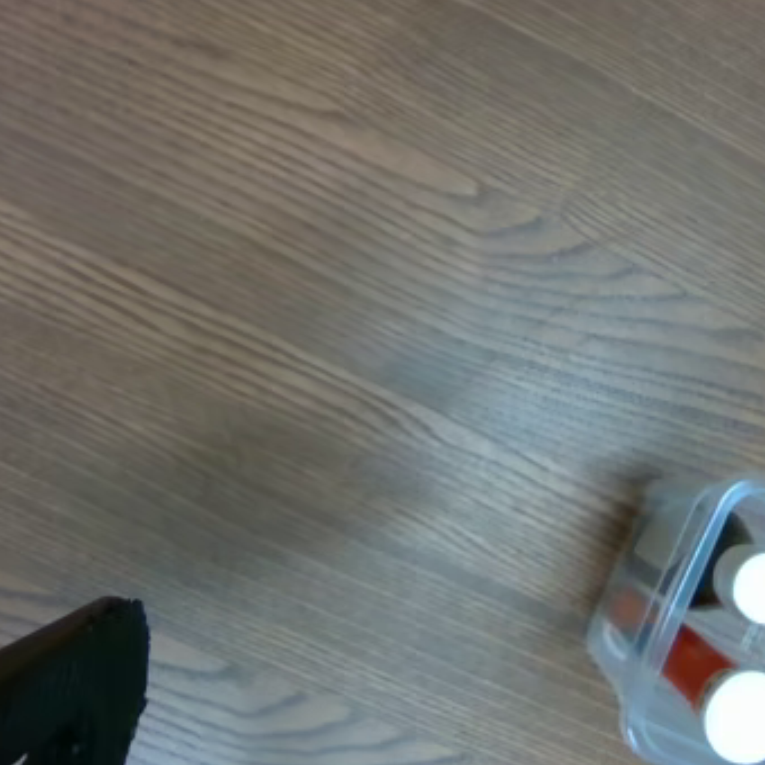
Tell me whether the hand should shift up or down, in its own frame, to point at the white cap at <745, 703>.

down

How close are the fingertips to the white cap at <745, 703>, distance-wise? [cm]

22.0 centimetres

